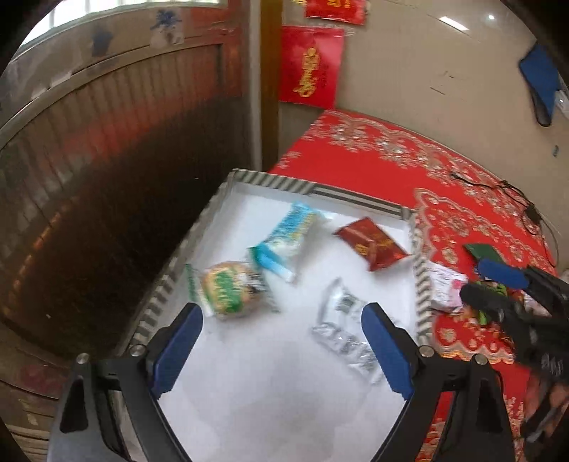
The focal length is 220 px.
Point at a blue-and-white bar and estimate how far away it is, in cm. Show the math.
Pixel: (285, 238)
Endpoints: (268, 271), (302, 203)
Apparent size = √((302 - 268)² + (271 - 203)²) = 76 px
Physical size ≈ 7.6 cm
Distance from the camera = focal length × physical size / apparent size = 220 × 7.6 / 76 = 22.0 cm
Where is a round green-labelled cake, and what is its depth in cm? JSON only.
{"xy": [228, 290], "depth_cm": 16.9}
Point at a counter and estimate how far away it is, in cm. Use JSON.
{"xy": [373, 149], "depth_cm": 37.7}
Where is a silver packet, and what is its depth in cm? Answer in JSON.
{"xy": [343, 329], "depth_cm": 15.8}
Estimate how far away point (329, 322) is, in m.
0.163
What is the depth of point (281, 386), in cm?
14.7
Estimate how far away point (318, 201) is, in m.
0.249
